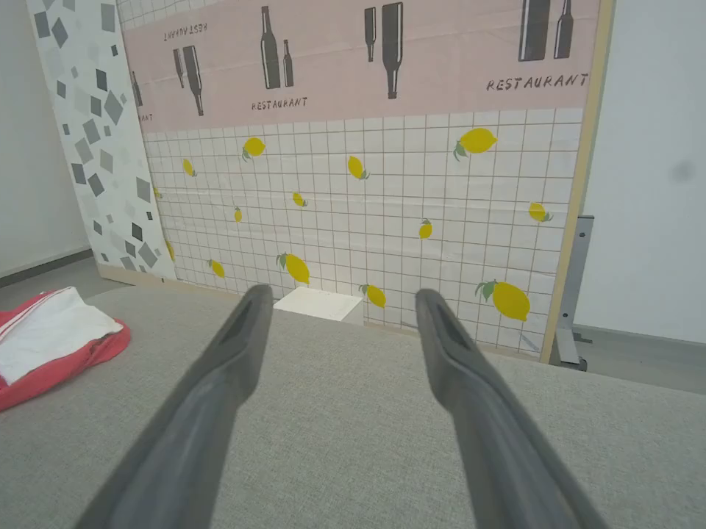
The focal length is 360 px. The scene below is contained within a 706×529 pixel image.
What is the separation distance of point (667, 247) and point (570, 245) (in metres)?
0.290

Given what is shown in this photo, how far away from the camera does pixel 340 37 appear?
0.829m

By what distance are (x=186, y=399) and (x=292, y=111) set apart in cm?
98.2

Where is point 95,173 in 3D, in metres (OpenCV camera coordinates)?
(-1.042, -0.368, 1.381)

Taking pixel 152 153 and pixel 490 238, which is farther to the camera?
pixel 152 153

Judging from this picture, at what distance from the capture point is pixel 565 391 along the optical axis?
1.158 feet

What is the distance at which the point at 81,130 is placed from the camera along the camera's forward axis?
4.341ft

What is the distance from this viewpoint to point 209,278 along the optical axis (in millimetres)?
1319

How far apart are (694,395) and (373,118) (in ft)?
2.454

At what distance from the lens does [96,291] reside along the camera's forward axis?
1.510 m

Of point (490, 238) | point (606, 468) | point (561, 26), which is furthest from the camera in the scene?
point (490, 238)

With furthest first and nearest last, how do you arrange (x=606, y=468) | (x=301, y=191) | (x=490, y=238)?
(x=301, y=191)
(x=490, y=238)
(x=606, y=468)

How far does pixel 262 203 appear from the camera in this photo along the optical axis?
1.088 metres

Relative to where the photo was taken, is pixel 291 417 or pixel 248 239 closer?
pixel 291 417

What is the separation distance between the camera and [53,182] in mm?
1739

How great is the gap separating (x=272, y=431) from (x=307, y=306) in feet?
2.342

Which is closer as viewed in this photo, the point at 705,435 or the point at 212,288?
the point at 705,435

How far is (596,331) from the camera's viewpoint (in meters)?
1.008

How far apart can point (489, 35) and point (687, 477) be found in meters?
0.756

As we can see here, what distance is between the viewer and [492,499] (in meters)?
0.062

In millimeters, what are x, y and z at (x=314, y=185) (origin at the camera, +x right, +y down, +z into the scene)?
(-107, -217, 991)

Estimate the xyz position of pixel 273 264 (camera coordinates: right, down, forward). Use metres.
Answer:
(-0.258, -0.001, 1.155)

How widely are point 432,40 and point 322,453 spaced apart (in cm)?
80.2
